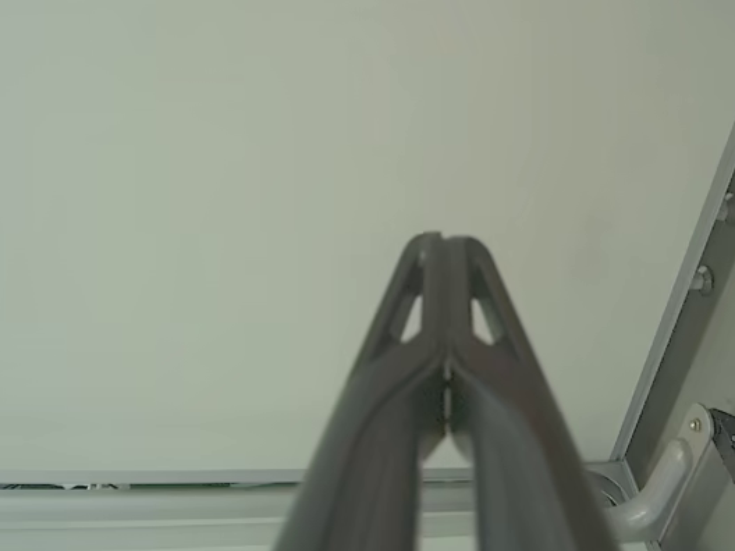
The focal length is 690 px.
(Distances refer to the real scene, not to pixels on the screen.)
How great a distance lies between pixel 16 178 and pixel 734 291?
2.595 feet

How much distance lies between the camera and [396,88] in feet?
2.077

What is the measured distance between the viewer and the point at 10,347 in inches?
31.03

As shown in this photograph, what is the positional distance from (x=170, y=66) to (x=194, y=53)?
0.025 meters

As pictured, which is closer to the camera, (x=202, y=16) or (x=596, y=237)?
(x=202, y=16)

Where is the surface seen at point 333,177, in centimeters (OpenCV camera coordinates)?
(-3.4, -9.9, 68.8)

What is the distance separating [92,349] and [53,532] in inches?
7.96

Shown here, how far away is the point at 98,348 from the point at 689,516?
0.760 meters

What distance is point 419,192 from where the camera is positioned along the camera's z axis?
0.701 metres

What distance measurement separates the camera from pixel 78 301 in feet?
2.481

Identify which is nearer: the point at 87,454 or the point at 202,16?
the point at 202,16

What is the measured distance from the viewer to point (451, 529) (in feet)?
2.790

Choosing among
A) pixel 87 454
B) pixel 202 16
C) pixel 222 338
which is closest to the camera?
pixel 202 16

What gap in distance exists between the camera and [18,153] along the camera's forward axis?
65.1cm

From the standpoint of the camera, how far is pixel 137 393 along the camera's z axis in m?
0.840

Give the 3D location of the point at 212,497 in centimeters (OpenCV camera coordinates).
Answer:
(-19.0, 27.3, 89.8)

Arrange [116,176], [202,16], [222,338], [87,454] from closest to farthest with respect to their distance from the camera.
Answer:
[202,16] → [116,176] → [222,338] → [87,454]

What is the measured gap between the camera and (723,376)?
0.818m

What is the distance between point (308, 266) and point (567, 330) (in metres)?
0.321

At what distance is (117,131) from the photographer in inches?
25.44

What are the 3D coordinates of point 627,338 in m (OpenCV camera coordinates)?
(0.319, 0.078, 0.829)

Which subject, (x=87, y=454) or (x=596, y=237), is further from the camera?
(x=87, y=454)

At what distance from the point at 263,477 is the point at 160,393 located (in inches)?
7.57
